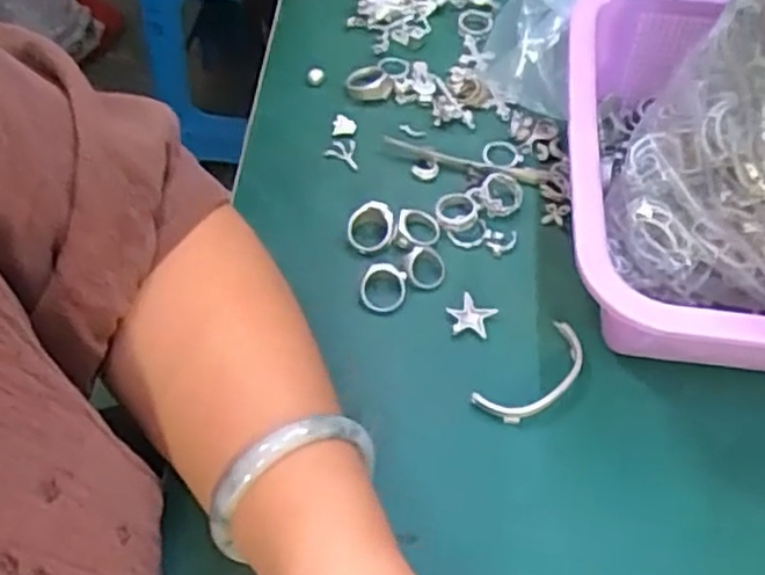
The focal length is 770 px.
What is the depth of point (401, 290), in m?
0.393
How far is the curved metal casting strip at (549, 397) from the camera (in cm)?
37.3
